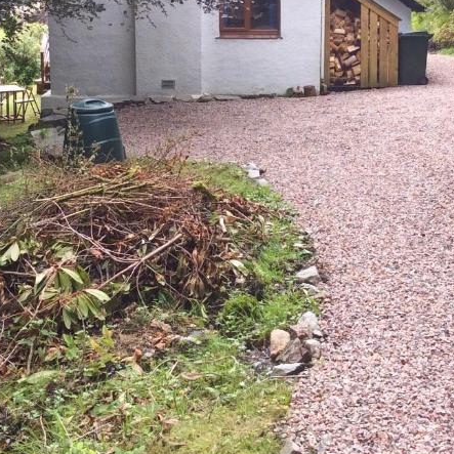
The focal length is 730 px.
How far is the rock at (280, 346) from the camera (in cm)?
456.6
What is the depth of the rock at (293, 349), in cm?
438.7
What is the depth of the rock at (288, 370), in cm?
426.2
